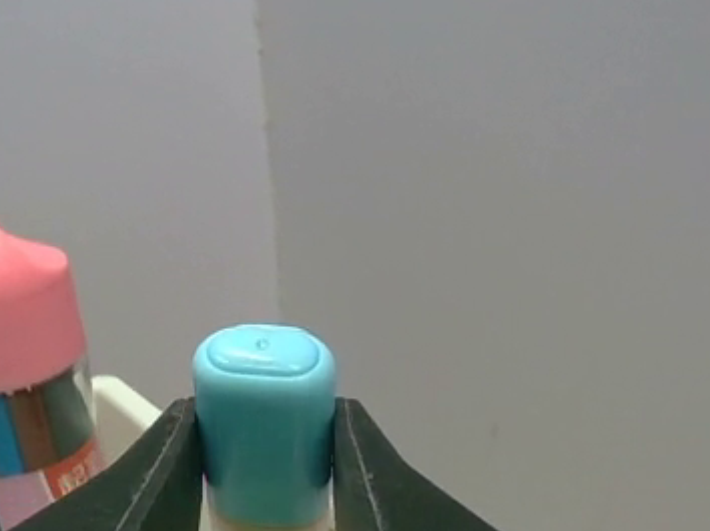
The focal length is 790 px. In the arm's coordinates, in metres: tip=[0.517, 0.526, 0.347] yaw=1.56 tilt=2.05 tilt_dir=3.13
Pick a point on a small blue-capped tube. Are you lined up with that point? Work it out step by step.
Small blue-capped tube: at (263, 375)
Spot straight below the gripper: (266, 418)
Error right in the image ≈ 0.001 m
Error up in the image ≈ -0.016 m, after correcting for the viewing angle (in raw pixels, the point is above the landing spot)
Image right, in the arm's axes = (cos(yaw), sin(yaw)) = (cos(1.56), sin(1.56)) = (0.011, 1.000)
Image up, in the arm's axes = (-sin(yaw), cos(yaw)) = (-1.000, 0.011)
Move = error right × image right + error up × image up = 0.001 × (0.011, 1.000) + (-0.016) × (-1.000, 0.011) = (0.016, 0.001) m
New position = tip + move = (0.517, 0.526) + (0.016, 0.001) = (0.533, 0.527) m
Distance to move = √(0.016² + 0.001²) = 0.016 m
Lined up (within 0.02 m)? 0.016 < 0.02, so yes
